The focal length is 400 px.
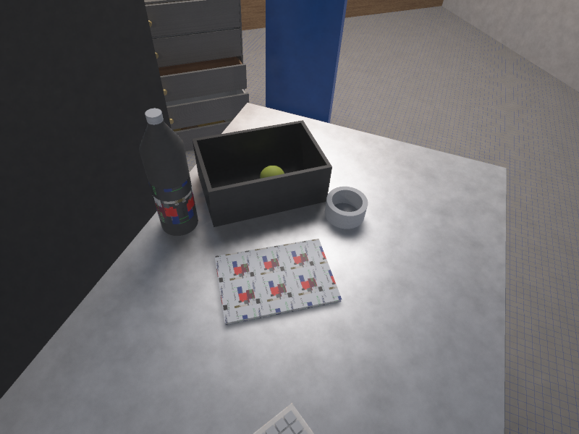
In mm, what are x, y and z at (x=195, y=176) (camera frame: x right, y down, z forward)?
(-256, -110, 1088)

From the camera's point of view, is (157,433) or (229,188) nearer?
(157,433)

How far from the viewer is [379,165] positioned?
3.788 ft

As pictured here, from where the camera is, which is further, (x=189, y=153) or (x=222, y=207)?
(x=189, y=153)

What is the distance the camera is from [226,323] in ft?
2.63

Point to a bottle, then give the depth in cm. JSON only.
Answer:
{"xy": [168, 176], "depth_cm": 80.9}

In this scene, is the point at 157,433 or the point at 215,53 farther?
the point at 215,53

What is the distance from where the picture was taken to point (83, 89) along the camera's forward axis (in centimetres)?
110.4

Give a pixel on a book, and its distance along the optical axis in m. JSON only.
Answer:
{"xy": [274, 281], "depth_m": 0.865}

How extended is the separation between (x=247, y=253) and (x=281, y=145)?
353 mm

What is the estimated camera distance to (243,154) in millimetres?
1085

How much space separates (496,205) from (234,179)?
707 mm

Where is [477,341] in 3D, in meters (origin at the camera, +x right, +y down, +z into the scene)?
(0.378, 0.250, 0.803)

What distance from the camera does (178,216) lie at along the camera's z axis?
0.90 meters

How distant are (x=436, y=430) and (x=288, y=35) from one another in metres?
1.86

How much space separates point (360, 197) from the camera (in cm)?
99.5

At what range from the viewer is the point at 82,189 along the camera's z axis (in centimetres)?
121.2

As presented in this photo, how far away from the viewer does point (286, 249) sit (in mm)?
922

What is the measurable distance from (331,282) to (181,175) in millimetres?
392
